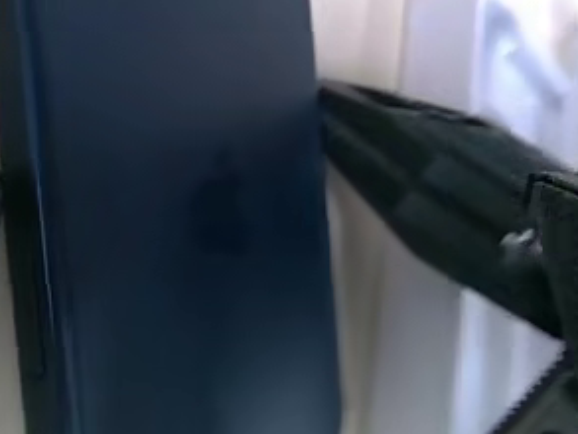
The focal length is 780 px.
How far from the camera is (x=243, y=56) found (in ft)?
0.44

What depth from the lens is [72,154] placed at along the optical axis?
0.10 m

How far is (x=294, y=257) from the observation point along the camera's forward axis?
5.88 inches

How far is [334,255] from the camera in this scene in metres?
0.18

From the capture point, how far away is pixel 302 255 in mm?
151

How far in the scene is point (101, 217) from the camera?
10.2 centimetres

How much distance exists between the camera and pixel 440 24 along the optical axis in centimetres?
21.2

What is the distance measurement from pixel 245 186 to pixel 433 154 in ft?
0.14

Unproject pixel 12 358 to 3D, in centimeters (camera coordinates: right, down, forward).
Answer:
(-3.7, 1.9, 10.3)

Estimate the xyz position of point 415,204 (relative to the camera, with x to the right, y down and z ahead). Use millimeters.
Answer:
(25, -3, 161)

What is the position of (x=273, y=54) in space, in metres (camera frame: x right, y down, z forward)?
(-0.003, -0.030, 0.141)

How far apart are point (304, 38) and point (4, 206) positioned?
74mm

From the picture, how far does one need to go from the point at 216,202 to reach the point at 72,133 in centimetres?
3.2

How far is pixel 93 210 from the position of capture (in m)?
0.10

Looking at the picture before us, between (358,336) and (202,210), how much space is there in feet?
0.27

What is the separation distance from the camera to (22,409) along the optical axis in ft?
0.34

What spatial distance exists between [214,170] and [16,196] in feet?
0.12
